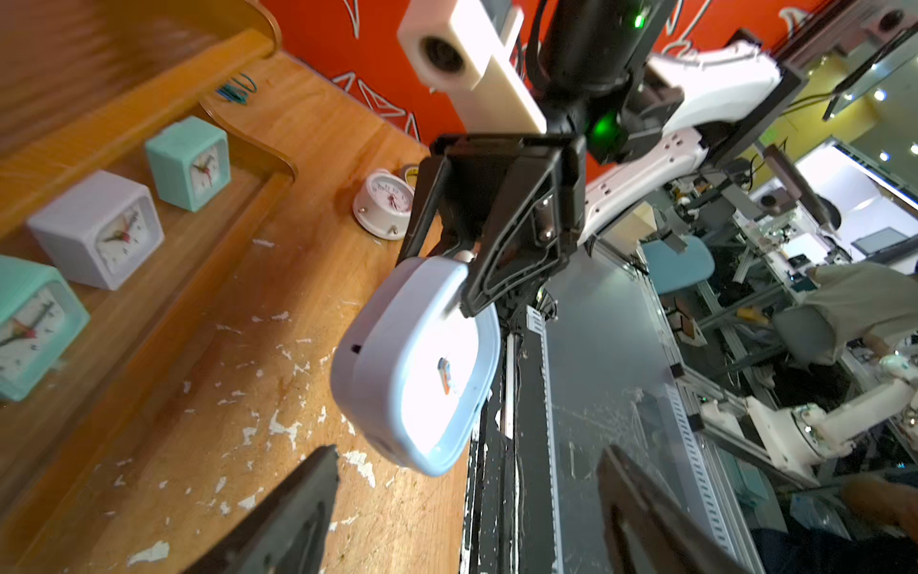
Cam-frame end effector up/down to face the blue clock seen at (189, 150)	up
the white round clock seen at (384, 200) side-to-side offset from the gripper axis (centimeters)	11.0 to the left
gripper advance needed to reach the white round clock seen at (384, 200) (centimeters)	37.8
lateral move to align with the blue clock seen at (189, 150) (centimeters)	24.0 to the left
fingers to the blue clock seen at (189, 150) forward along the gripper's axis (centimeters)	23.6
